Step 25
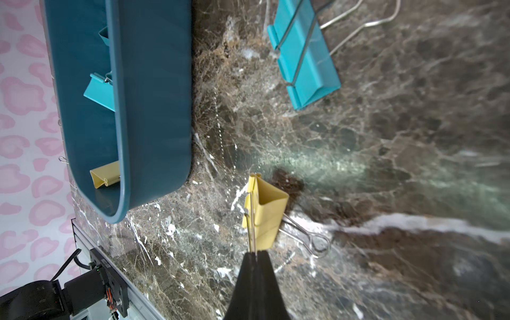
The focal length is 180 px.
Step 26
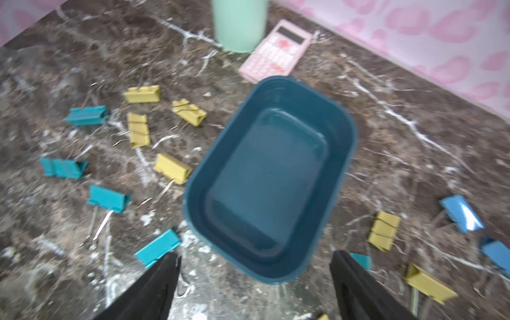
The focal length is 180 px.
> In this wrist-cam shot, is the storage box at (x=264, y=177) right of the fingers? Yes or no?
Yes
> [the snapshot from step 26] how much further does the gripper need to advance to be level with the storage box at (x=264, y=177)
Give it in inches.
Around 7 inches to go.
